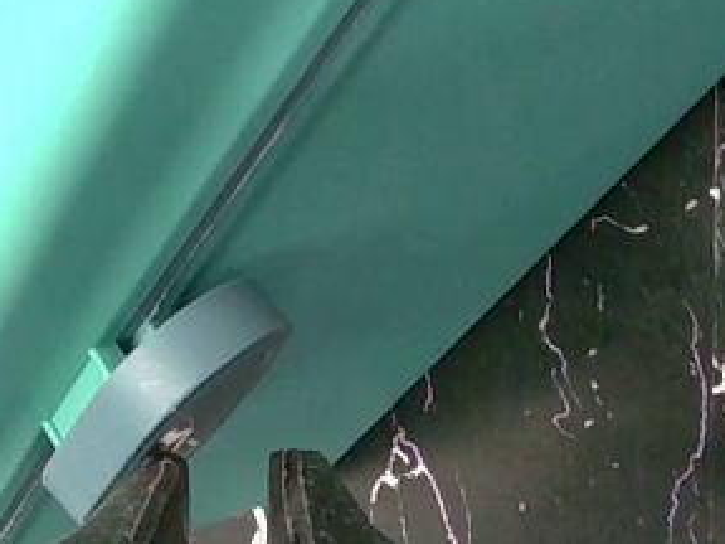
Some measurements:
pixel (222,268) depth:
14 centimeters
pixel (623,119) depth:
19 centimeters
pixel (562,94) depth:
17 centimeters
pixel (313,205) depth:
14 centimeters
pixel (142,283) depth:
13 centimeters
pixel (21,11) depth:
11 centimeters
